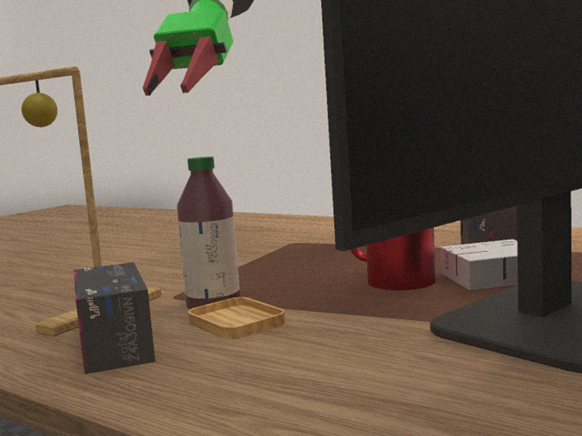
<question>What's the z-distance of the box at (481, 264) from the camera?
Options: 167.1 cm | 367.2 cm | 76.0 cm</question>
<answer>76.0 cm</answer>
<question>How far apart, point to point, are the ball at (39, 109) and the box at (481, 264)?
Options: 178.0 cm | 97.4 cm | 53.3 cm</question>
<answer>53.3 cm</answer>
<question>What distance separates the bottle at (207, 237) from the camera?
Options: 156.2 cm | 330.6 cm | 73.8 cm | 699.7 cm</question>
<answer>73.8 cm</answer>
